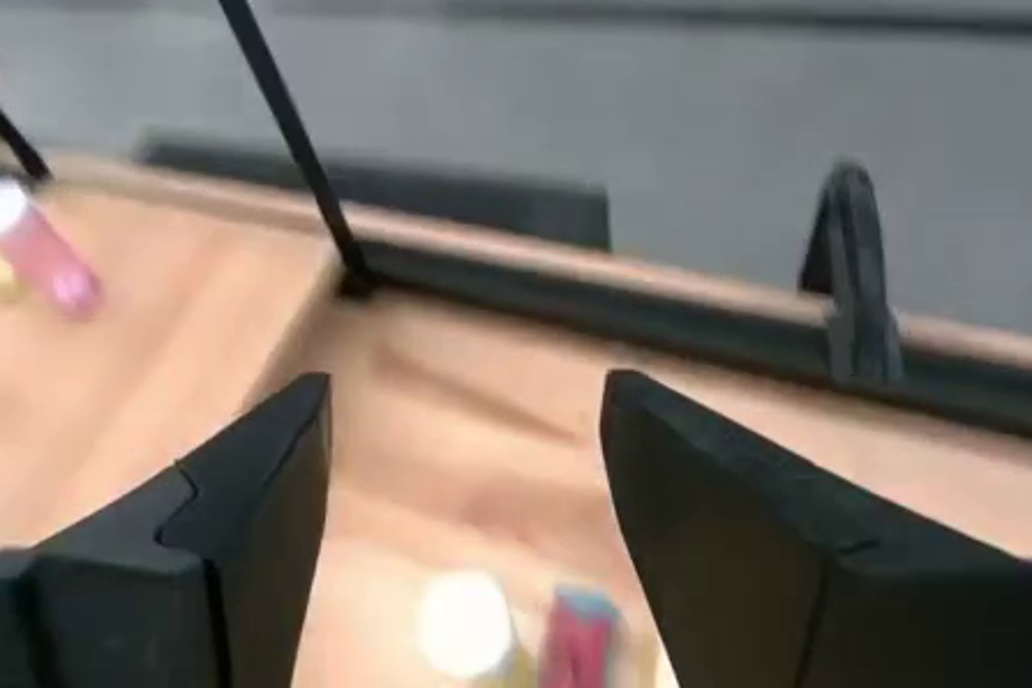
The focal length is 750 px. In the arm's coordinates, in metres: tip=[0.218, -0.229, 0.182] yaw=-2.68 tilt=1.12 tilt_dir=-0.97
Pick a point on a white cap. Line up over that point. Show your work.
White cap: at (465, 622)
Going straight down, the gripper lands: below the image
Error right in the image ≈ -0.031 m
Error up in the image ≈ 0.010 m
Image right, in the arm's axes = (cos(yaw), sin(yaw)) = (cos(-2.68), sin(-2.68)) = (-0.895, -0.445)
Image up, in the arm's axes = (-sin(yaw), cos(yaw)) = (0.445, -0.895)
Move = error right × image right + error up × image up = -0.031 × (-0.895, -0.445) + 0.010 × (0.445, -0.895) = (0.032, 0.005) m
Target = tip + move = (0.218, -0.229) + (0.032, 0.005) = (0.250, -0.224) m
Distance to move = √(0.032² + 0.005²) = 0.032 m
Lined up before moving (within 0.02 m)? 0.032 ≥ 0.02, so no
